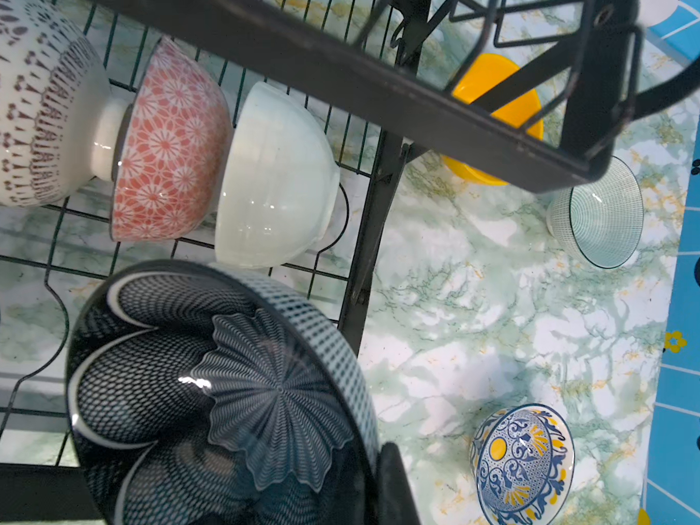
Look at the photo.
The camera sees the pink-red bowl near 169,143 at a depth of 18.1 cm.
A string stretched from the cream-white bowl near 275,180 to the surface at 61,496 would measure 22.6 cm.
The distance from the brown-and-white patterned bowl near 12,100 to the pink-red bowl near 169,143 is 6.7 cm.
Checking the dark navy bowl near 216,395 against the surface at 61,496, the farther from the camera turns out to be the surface at 61,496.
